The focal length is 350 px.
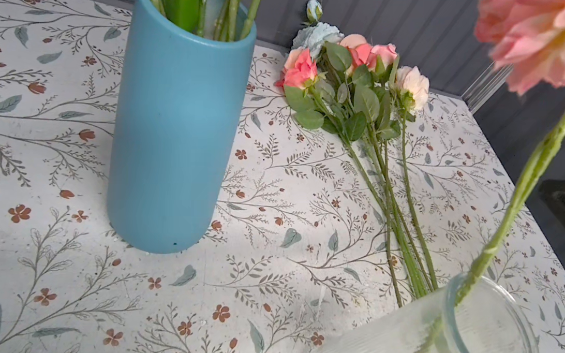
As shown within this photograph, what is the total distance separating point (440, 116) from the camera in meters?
0.748

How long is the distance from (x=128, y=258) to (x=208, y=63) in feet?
0.685

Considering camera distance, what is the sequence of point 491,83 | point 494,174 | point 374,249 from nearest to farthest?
1. point 374,249
2. point 494,174
3. point 491,83

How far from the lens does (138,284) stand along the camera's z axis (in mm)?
325

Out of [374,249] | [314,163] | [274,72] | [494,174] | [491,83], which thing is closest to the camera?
[374,249]

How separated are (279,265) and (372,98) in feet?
1.018

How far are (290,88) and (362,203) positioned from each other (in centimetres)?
20.7

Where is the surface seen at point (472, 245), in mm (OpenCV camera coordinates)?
(312, 107, 542)

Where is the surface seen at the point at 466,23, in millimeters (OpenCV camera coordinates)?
(386, -295, 732)

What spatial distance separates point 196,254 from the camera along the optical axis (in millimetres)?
363

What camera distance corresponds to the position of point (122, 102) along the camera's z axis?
25.3 cm

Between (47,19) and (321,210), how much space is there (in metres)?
0.410

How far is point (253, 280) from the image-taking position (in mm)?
367

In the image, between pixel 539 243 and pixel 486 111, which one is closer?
pixel 539 243

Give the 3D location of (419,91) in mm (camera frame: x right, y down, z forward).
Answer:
(277, -157, 701)

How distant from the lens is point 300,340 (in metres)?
0.347

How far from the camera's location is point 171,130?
242 mm

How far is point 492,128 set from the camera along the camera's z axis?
0.838 m

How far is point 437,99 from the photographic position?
2.582 feet

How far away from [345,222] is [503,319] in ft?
0.890

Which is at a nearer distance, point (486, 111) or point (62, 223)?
point (62, 223)

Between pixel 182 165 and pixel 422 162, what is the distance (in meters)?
0.489

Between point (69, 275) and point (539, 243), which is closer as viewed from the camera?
point (69, 275)
